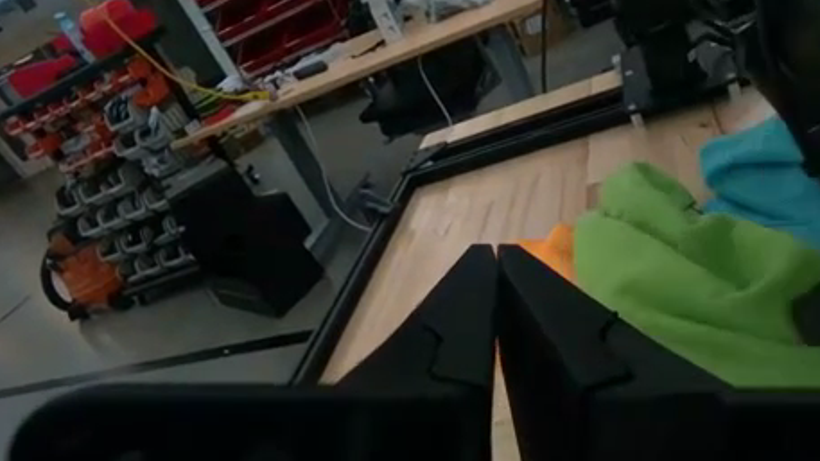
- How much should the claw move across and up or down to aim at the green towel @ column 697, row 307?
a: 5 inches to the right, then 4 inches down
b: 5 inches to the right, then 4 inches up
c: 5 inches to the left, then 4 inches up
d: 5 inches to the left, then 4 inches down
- a: 5 inches to the right, then 4 inches down
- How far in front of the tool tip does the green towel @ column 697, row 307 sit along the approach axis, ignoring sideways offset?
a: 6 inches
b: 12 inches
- a: 6 inches
